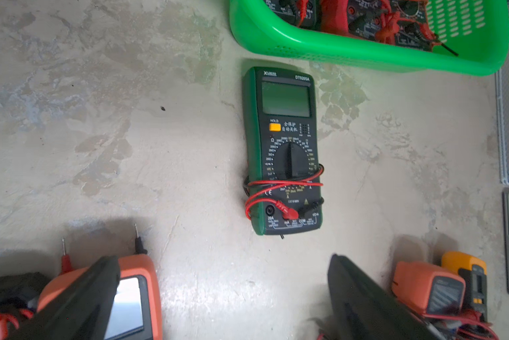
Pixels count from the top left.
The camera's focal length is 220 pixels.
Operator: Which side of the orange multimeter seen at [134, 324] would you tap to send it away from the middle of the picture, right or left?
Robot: Right.
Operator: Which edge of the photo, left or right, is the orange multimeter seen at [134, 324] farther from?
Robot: Right.
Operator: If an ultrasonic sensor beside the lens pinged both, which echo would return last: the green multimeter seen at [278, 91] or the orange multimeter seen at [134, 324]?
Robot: The green multimeter.
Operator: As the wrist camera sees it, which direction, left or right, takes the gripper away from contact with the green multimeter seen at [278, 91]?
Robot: Left.
